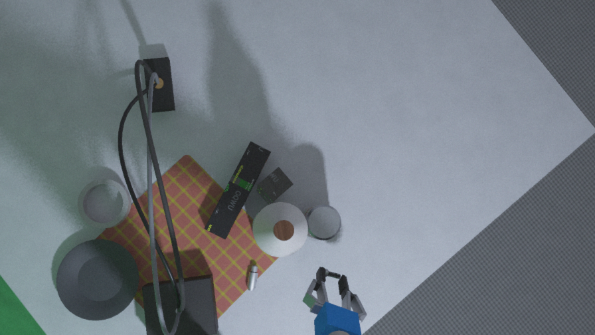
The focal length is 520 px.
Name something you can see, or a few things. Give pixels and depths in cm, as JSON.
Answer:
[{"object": "box", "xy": [273, 185], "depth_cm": 88.3}, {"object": "plate", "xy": [97, 280], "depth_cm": 101.4}, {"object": "can", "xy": [323, 222], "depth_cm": 95.1}, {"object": "plug", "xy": [252, 278], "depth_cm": 102.8}]

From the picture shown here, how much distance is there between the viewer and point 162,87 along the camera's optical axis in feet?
3.42

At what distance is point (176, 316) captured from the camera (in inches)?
37.00

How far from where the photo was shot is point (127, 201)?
3.329ft

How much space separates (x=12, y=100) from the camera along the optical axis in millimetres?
1039

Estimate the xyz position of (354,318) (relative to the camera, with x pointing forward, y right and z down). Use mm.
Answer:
(853, 95, 249)

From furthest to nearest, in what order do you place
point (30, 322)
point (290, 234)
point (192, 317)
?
point (30, 322) → point (192, 317) → point (290, 234)

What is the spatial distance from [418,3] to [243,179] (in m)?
0.55

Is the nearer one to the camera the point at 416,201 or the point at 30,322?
the point at 416,201

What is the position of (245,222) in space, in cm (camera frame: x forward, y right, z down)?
(105.6, -10.6, 11.2)

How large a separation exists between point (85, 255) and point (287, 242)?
1.514 ft

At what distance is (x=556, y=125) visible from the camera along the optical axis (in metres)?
1.14

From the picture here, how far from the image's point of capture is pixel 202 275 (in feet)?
3.39

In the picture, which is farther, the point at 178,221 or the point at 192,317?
the point at 178,221

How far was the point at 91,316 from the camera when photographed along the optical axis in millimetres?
992

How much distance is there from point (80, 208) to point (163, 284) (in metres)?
0.23

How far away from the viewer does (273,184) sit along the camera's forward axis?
88.3 cm

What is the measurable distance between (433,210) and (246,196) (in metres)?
0.40
